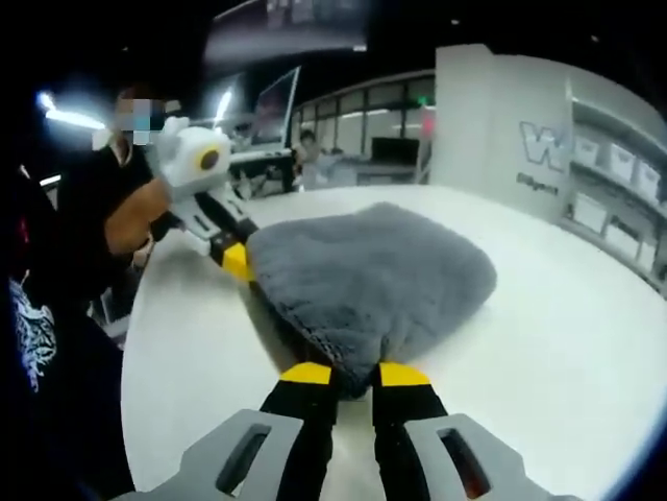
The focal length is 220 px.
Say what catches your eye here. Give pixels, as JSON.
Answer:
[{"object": "person", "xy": [52, 282]}]

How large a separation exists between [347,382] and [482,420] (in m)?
0.095

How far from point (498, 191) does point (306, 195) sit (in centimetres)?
264.3

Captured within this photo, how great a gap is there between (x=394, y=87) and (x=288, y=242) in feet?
14.681

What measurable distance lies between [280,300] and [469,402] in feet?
0.479

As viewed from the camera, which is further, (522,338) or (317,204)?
(317,204)

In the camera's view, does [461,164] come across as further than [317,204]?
Yes

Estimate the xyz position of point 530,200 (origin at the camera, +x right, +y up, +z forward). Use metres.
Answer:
(2.184, 0.698, 1.882)

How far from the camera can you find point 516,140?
1.765 metres

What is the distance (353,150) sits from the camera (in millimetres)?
4437

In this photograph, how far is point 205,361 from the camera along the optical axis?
12.6 cm

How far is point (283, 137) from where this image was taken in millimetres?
502

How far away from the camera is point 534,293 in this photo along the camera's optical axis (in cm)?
21.5

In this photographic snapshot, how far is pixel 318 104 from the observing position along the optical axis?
15.355 feet

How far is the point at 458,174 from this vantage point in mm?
2559

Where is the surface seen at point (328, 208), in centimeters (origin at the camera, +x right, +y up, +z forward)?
(-4.1, 11.7, 49.3)

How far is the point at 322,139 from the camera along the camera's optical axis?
4986 mm

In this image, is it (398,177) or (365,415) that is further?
(398,177)
